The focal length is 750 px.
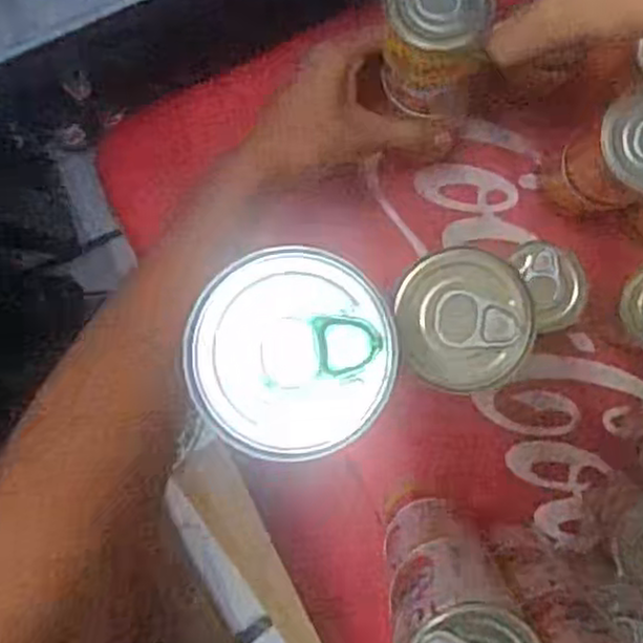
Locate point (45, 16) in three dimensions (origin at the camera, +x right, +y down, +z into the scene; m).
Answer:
(-0.163, -0.186, 0.451)

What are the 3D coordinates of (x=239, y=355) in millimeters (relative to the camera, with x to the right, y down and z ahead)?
(-19, 7, 195)

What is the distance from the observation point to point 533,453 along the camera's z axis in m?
0.513

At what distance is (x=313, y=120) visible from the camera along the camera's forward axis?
375 millimetres

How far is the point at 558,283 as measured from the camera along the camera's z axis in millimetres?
424

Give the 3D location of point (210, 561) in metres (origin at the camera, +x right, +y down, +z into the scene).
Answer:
(-0.133, 0.296, 1.010)

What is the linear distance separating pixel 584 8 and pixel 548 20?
0.016 meters

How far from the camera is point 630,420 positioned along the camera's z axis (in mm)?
494

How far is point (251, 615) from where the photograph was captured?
0.999 m

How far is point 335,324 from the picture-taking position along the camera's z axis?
195 millimetres

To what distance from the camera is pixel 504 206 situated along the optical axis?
1.671ft

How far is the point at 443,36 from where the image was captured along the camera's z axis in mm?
332

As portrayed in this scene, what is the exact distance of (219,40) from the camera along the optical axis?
841 mm

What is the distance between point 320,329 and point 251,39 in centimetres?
73.1

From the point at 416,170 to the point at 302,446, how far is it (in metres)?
0.351
